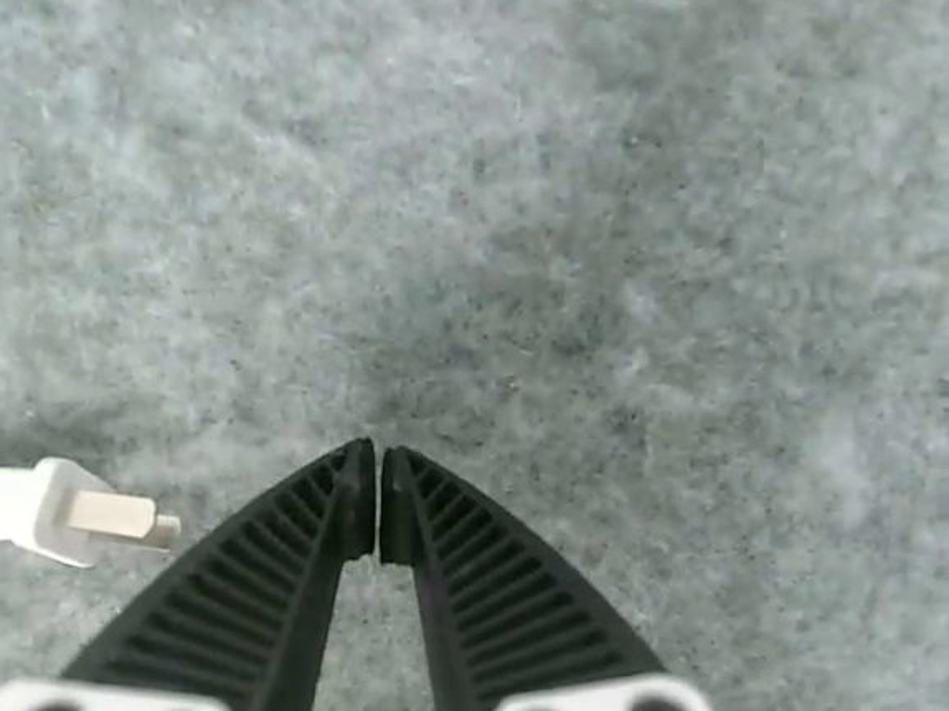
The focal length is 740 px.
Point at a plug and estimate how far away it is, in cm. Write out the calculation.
Location: (50, 507)
Edges: (24, 548), (47, 457)
Apparent size = sqrt((47 - 24)^2 + (548 - 457)^2) = 94 px
True size: about 1.5 cm
Depth = focal length * true size / apparent size = 740 * 1.5 / 94 = 11.8 cm
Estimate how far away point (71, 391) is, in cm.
13.7
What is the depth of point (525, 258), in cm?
13.8
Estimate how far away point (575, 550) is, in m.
0.142
